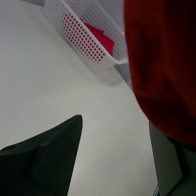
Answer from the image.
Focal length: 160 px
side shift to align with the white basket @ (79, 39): Left by 12.5 centimetres
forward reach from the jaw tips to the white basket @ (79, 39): 38.3 centimetres
